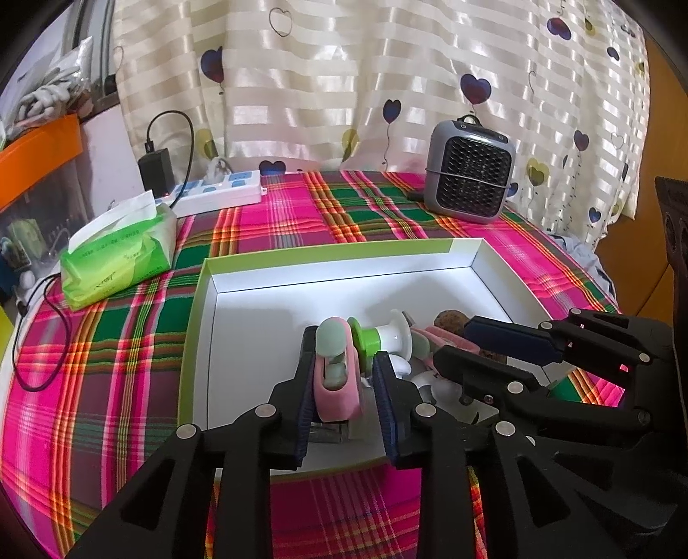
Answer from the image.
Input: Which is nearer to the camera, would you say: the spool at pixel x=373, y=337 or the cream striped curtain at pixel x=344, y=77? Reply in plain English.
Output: Of the spool at pixel x=373, y=337 and the cream striped curtain at pixel x=344, y=77, the camera is closer to the spool.
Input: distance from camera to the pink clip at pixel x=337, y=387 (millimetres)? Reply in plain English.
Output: The camera is separated from the pink clip at pixel x=337, y=387 by 102 mm.
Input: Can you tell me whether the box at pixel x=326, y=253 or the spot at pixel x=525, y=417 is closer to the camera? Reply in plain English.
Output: Between the box at pixel x=326, y=253 and the spot at pixel x=525, y=417, the one that comes first in depth is the spot at pixel x=525, y=417.
